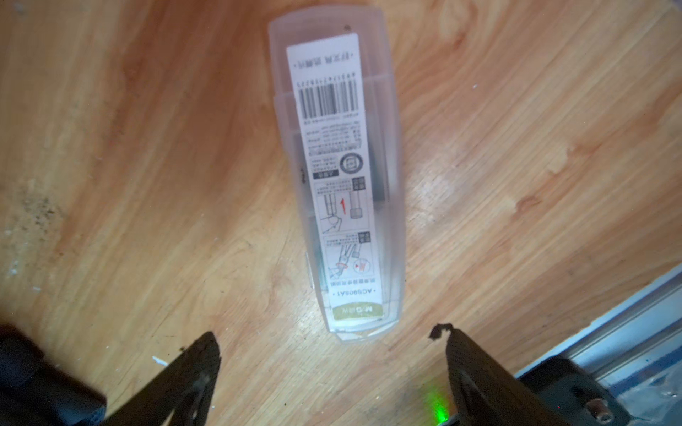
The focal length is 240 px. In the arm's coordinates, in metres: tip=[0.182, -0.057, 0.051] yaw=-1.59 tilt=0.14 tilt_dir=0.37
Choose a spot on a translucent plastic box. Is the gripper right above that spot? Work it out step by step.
Translucent plastic box: at (330, 50)
Going straight down, the gripper lands at: (332, 300)
Gap right in the picture ≈ 0.000 m
Gap up in the picture ≈ 0.099 m
Picture right, in the arm's axes = (cos(yaw), sin(yaw)) = (cos(-1.59), sin(-1.59)) = (-0.019, -1.000)
Picture up, in the arm's axes = (-sin(yaw), cos(yaw)) = (1.000, -0.019)
Move = gap right × picture right + gap up × picture up = 0.000 × (-0.019, -1.000) + 0.099 × (1.000, -0.019) = (0.099, -0.002) m
New position = tip + move = (0.182, -0.057) + (0.099, -0.002) = (0.281, -0.059) m
Distance to move = √(0.099² + (-0.002)²) = 0.099 m
Lined up (within 0.02 m)? 0.099 ≥ 0.02, so no
